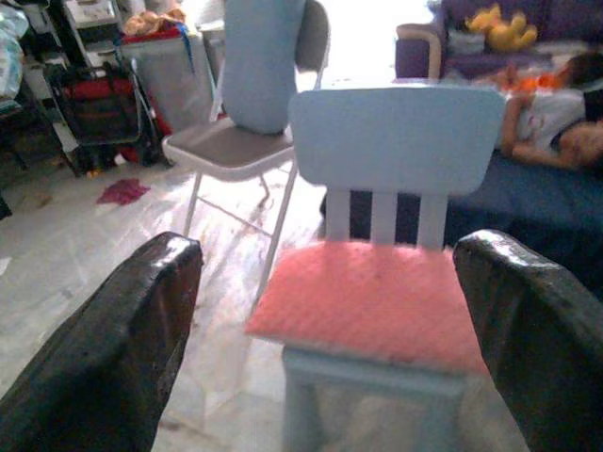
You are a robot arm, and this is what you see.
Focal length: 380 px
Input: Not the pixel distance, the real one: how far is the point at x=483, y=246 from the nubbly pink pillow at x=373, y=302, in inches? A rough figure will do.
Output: 21 in or so.
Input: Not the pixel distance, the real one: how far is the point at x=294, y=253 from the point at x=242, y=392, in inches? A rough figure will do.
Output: 16 in or so.
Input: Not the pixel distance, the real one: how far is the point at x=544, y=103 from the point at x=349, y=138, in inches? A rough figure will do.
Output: 34 in or so.
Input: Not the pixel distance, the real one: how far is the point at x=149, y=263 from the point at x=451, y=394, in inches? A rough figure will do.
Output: 23 in or so.
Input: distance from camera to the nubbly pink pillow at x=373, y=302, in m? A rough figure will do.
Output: Around 0.61 m.
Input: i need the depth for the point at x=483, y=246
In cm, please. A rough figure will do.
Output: 9 cm, roughly.
